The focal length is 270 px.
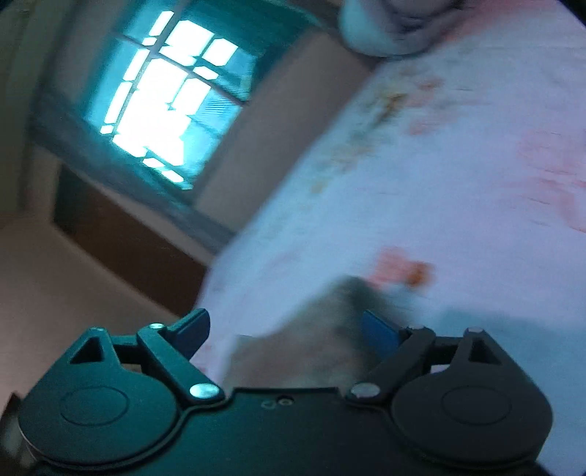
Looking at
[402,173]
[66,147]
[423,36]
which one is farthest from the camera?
[66,147]

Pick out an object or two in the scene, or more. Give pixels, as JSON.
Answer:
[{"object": "window", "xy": [161, 95]}]

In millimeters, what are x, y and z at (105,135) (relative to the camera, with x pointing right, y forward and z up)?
(-1466, 1661, 922)

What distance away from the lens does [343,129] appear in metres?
0.863

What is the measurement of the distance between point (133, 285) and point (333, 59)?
106.47 inches

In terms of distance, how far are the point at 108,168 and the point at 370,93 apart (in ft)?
6.223

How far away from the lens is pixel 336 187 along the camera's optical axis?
57.6 cm

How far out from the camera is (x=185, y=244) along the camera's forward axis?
2.166 meters

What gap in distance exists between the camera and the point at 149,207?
2002 mm

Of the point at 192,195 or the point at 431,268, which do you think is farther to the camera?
the point at 192,195

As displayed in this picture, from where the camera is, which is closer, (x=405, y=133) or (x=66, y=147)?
(x=405, y=133)

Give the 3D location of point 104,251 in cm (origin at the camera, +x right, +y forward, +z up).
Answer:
(-187.7, 229.7, -0.1)

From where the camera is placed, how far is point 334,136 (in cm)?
91.9

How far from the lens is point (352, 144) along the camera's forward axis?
0.656m

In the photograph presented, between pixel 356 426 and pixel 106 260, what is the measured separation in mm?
3000

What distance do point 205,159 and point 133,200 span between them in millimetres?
727

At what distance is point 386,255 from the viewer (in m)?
0.296

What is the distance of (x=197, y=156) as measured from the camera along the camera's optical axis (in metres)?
1.904
